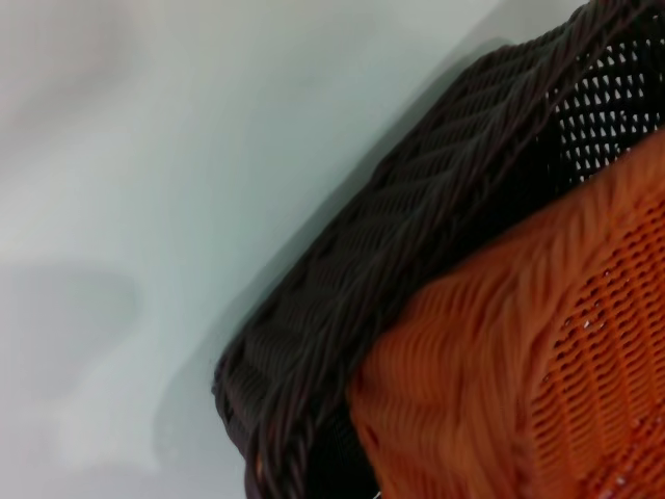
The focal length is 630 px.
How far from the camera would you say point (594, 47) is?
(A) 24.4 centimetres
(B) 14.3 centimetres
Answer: (A)
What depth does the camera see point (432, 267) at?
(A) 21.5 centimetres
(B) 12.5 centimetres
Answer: (A)
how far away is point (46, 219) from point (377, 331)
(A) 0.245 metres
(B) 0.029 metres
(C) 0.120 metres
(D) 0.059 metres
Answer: (C)
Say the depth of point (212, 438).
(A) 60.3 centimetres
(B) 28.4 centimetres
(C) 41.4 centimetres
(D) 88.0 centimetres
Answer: (B)
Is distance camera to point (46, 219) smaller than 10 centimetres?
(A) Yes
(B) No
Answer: (B)
